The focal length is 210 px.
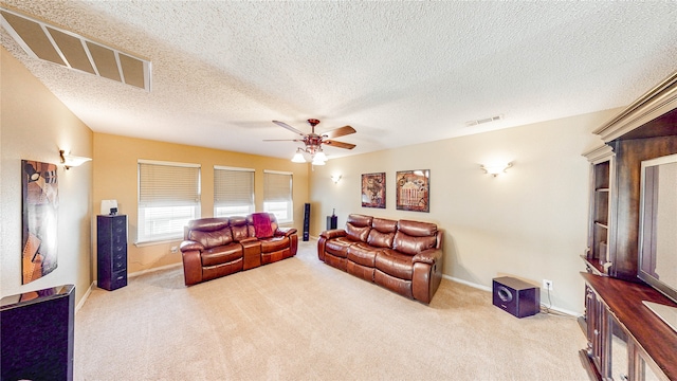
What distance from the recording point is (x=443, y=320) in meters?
2.45

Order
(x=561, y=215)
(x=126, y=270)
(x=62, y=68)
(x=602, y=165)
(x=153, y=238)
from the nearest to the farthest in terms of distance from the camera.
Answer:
(x=62, y=68) < (x=602, y=165) < (x=561, y=215) < (x=126, y=270) < (x=153, y=238)

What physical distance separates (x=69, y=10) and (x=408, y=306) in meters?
3.73

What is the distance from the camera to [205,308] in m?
2.66

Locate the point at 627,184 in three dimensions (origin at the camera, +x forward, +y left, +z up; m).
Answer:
(1.71, -2.32, 0.05)

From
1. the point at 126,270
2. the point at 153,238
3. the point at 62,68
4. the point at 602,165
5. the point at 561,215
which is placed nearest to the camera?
the point at 62,68

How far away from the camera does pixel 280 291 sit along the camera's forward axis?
3113 millimetres

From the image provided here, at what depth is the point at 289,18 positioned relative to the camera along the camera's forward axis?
1.15 metres

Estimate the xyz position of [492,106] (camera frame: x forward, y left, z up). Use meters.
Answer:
(2.29, -1.66, 0.91)

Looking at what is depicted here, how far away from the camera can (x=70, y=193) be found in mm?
2488

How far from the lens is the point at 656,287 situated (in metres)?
1.50

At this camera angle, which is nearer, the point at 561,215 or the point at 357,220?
the point at 561,215

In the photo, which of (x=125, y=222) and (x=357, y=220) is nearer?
(x=125, y=222)

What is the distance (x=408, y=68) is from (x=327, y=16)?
0.75 m

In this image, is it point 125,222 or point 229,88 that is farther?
point 125,222

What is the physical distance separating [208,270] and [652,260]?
482 cm

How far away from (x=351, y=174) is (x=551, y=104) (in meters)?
3.60

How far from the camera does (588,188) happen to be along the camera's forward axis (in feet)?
7.76

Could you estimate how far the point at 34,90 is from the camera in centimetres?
175

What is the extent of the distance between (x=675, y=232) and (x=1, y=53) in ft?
15.0

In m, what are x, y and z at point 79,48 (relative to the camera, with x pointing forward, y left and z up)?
(1.35, 1.65, 0.91)

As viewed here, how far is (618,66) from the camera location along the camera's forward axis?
5.06 feet

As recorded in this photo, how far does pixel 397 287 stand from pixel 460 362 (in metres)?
1.17
